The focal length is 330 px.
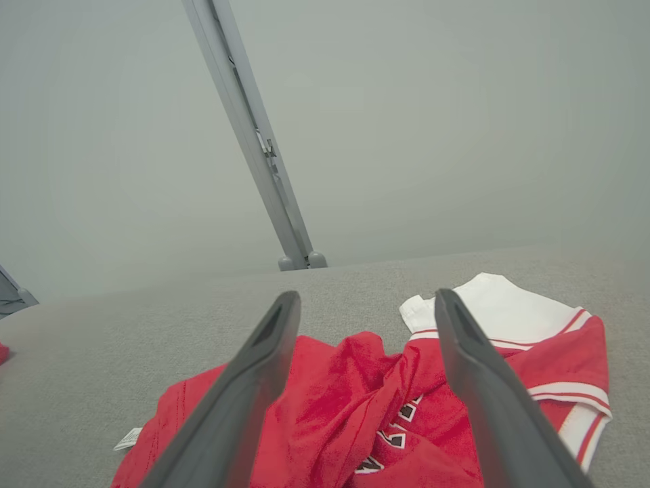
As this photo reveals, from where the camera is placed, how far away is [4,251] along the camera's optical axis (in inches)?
41.22

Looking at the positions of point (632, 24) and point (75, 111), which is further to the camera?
point (75, 111)

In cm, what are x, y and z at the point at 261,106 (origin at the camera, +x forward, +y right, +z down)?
(63.8, -11.9, -25.8)

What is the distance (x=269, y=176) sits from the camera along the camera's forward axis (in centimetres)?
70.5

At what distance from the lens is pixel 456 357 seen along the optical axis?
79mm

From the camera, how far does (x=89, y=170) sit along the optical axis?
800mm

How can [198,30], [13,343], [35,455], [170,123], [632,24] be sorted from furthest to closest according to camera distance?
[170,123] → [198,30] → [13,343] → [632,24] → [35,455]

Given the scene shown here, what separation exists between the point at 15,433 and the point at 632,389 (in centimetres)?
52.9

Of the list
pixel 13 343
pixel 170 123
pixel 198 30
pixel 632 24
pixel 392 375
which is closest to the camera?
pixel 392 375

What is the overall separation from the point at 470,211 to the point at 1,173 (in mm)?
1114

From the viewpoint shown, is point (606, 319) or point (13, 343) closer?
point (606, 319)

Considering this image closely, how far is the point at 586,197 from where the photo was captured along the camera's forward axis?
540mm

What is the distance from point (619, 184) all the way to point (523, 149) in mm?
176

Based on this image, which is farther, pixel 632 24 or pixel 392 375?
pixel 632 24

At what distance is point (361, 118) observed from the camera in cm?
59.3

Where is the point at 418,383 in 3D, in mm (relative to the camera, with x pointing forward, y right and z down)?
(247, 71, 106)

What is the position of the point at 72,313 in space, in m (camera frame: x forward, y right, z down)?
(0.547, -0.387, 0.107)

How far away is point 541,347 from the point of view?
0.746 ft

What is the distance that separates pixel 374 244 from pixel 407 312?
0.405 metres

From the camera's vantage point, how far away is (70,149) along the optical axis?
78.2 cm

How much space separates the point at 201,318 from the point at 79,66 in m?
0.597

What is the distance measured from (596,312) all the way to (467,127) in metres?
0.379

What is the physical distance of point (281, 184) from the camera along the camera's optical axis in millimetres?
712
